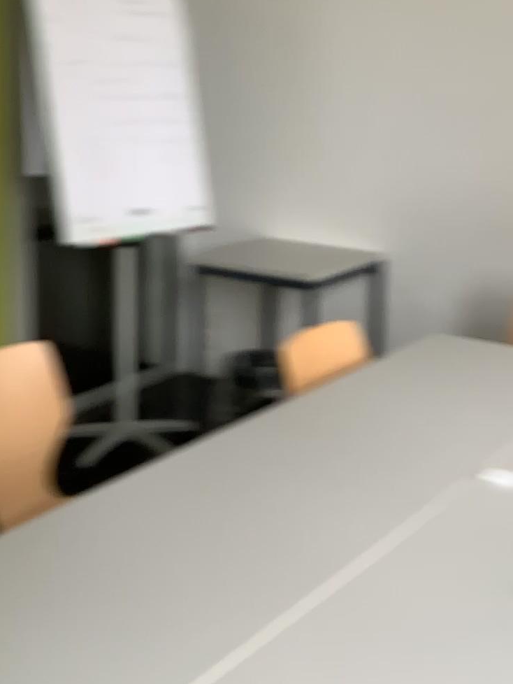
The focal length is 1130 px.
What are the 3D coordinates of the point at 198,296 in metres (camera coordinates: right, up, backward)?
(-0.23, 0.19, -4.59)

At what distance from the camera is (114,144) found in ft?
13.3

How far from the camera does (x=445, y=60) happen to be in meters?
4.55

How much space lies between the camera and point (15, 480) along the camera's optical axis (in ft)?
9.43

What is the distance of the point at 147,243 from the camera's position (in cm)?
424

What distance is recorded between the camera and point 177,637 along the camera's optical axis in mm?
1763

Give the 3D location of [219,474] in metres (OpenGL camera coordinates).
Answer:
(-0.08, -0.27, -2.38)

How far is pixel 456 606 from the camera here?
74.2 inches

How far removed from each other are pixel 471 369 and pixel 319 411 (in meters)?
0.63

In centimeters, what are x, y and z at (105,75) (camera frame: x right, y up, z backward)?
(-55, 96, -400)

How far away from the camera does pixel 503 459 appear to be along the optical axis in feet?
8.26

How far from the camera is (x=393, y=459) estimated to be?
8.19 ft

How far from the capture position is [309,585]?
1.93 meters
